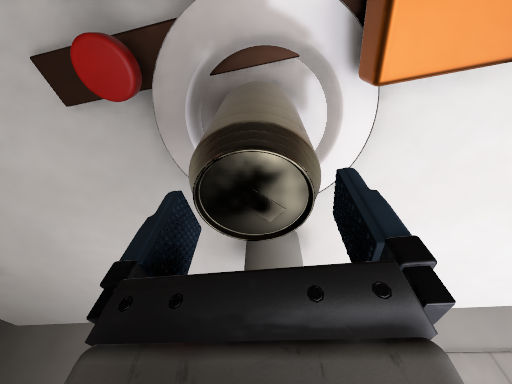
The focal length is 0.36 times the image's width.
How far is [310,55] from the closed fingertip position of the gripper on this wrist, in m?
0.135

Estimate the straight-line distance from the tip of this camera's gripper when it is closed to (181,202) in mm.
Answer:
50

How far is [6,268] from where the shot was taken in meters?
0.431

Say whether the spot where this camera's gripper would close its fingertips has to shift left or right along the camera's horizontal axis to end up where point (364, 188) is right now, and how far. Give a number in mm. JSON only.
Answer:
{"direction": "right", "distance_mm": 50}

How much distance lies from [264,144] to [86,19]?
0.668 ft

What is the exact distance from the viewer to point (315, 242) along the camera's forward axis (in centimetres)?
34.4

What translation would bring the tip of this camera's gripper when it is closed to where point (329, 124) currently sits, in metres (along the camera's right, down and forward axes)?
(0.074, -0.078, 0.075)

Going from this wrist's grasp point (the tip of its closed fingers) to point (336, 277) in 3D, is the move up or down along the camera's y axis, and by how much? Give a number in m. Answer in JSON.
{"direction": "down", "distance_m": 0.019}

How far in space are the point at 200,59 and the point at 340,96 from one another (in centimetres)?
12.9

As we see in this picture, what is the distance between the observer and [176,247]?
0.112 meters

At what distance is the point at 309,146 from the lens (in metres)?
0.102

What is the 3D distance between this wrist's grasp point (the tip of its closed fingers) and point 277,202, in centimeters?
2.3

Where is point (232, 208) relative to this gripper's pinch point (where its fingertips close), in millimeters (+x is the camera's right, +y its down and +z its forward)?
(-16, 3, -17)

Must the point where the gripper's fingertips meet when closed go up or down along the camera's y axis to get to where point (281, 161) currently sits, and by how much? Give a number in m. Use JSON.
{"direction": "up", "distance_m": 0.022}

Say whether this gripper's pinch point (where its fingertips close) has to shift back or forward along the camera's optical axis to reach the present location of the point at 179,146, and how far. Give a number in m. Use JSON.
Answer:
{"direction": "forward", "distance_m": 0.088}

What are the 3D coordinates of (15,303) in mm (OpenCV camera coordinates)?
(-677, 314, 555)

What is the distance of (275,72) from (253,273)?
0.180 meters

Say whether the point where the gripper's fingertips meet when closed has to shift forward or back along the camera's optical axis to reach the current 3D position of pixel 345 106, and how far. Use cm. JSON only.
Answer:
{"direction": "forward", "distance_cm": 5.8}

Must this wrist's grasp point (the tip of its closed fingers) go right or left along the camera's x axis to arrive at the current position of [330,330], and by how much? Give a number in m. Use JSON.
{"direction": "right", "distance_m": 0.016}

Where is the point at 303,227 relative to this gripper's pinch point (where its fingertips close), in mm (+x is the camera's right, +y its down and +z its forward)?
(75, 51, 189)
